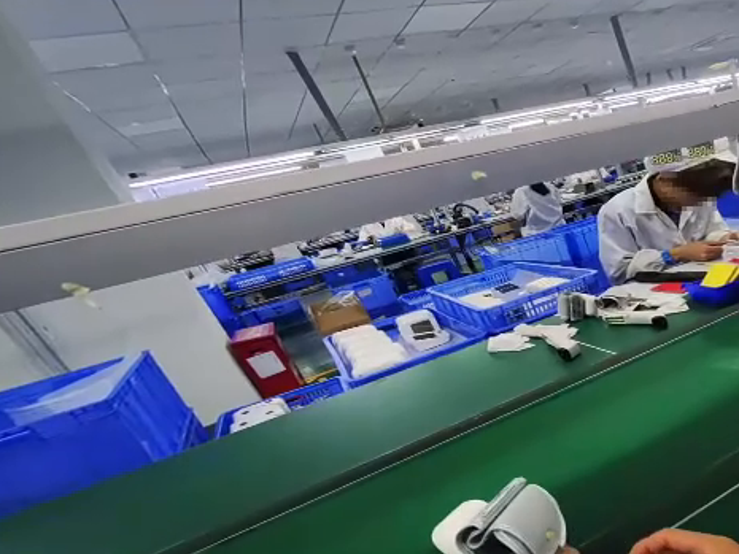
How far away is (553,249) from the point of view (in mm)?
3178

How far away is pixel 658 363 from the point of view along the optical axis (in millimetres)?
981

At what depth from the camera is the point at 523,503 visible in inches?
14.25

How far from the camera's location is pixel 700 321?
33.92 inches

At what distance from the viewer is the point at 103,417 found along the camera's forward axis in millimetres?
1398

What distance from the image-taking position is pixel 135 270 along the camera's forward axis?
1.111 ft
